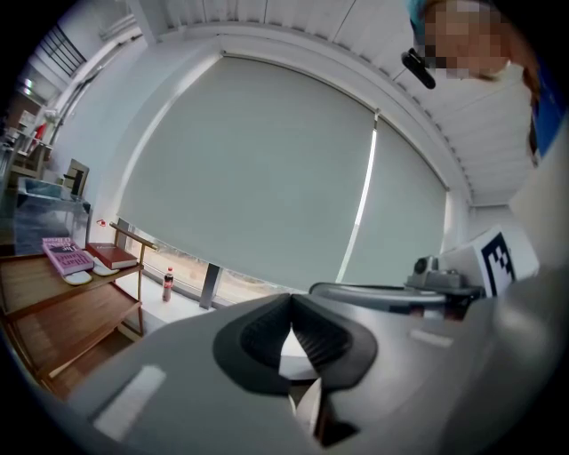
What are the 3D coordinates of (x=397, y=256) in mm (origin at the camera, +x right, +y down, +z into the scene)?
(1007, 270, 1036)

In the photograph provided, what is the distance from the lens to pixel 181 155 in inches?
26.43

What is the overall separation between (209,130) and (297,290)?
1.235 m

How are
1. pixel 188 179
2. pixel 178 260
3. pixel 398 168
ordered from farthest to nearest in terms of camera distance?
pixel 398 168 > pixel 178 260 > pixel 188 179

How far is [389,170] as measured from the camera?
1010 millimetres

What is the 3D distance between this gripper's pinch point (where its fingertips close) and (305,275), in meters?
0.788

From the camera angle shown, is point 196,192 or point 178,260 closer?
point 196,192

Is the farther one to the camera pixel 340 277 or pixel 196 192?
pixel 340 277

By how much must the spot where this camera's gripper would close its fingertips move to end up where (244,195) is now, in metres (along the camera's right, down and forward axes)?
(-0.280, -0.247, 0.653)

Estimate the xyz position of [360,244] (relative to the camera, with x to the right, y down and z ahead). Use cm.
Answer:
(53.2, 13.1, 93.6)

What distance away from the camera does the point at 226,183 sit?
73.9 centimetres

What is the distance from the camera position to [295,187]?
2.713 feet

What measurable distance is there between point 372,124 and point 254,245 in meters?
1.500

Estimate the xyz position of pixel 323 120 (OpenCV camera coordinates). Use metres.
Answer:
(0.262, -0.841, 0.868)

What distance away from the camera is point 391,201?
39.72 inches

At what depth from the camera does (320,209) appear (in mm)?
864

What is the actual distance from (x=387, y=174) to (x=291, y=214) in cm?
96.7

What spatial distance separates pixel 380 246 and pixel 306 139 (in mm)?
1017

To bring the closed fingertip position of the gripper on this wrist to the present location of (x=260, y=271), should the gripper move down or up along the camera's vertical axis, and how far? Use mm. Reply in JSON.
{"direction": "down", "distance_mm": 216}

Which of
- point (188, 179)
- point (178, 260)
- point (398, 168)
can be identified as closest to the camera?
point (188, 179)

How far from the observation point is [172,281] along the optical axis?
639mm

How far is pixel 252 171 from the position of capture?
0.771 m

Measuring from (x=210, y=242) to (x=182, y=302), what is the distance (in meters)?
0.492

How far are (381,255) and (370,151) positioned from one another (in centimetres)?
89.7

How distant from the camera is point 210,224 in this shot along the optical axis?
28.45 inches

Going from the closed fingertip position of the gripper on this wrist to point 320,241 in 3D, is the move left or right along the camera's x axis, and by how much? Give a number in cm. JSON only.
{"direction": "right", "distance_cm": 19.5}

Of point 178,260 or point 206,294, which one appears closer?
point 206,294
